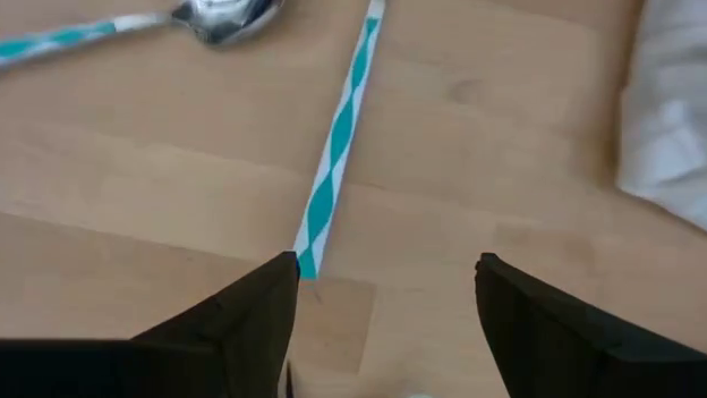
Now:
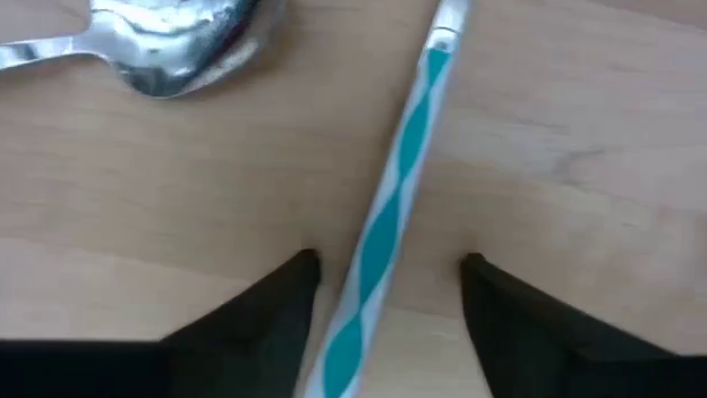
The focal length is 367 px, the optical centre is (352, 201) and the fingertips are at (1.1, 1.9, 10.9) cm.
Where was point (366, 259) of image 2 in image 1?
[333, 137]
